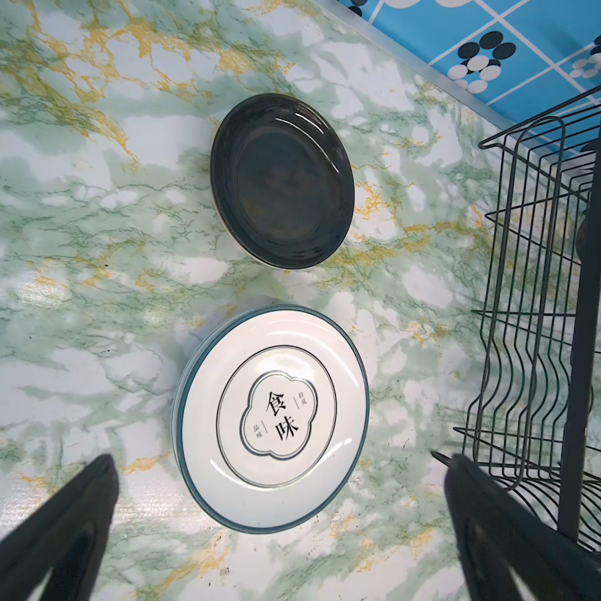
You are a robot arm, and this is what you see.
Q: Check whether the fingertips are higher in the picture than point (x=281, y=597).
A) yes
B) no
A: A) yes
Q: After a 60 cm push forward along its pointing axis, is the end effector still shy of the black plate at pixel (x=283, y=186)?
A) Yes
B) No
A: B) No
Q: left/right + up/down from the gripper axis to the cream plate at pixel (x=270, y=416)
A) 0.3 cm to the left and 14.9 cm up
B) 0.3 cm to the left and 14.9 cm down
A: B) 0.3 cm to the left and 14.9 cm down
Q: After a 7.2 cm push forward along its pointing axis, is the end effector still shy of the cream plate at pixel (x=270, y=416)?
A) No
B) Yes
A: B) Yes
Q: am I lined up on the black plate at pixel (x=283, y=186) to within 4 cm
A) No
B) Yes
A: B) Yes
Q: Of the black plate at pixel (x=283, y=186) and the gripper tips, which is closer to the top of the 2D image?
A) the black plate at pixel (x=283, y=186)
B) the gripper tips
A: A) the black plate at pixel (x=283, y=186)
